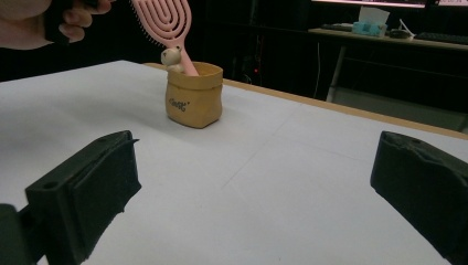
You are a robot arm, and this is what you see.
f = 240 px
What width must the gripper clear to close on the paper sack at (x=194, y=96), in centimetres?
7.7 cm
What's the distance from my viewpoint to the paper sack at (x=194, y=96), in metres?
0.314 m
